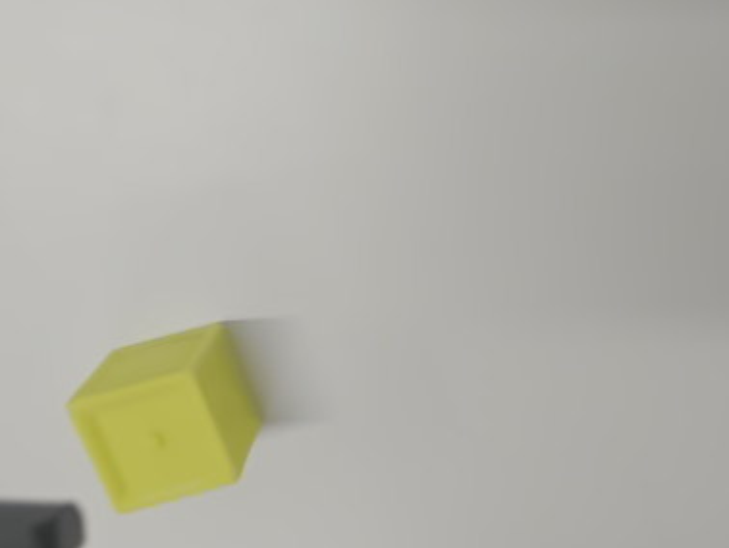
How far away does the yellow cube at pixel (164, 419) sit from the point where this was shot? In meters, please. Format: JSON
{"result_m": 0.417}

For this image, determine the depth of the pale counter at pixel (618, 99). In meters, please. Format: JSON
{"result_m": 0.406}

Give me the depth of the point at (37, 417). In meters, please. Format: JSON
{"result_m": 0.478}

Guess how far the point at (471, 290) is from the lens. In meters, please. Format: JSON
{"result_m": 0.438}

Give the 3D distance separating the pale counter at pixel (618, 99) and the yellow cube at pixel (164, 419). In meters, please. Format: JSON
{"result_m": 0.232}

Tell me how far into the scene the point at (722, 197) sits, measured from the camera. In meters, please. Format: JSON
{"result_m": 0.414}

